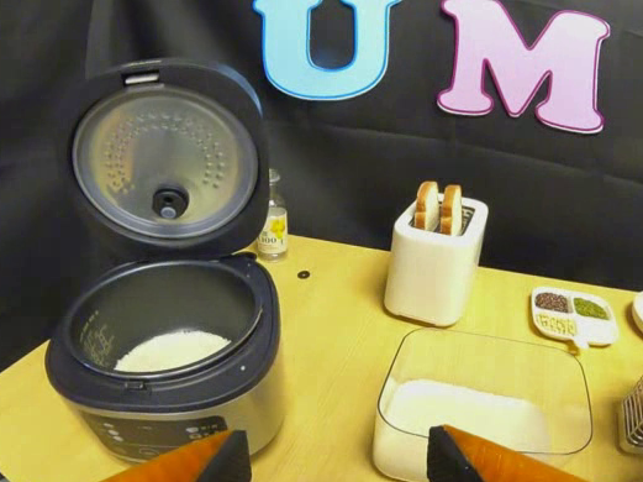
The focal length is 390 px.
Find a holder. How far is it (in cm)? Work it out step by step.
Location: (432, 267)
Opposite edges: (390, 249), (477, 267)
Size in the image = √((477 − 390)² + (267 − 249)²) = 89 px
Physical size ≈ 13.0 cm
Depth = focal length × physical size / size in the image = 390 × 13.0 / 89 = 57.0 cm
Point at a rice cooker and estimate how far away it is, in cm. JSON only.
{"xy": [164, 347], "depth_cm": 43.4}
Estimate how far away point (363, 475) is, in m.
0.339
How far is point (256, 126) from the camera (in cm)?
35.3
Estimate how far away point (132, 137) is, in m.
0.354
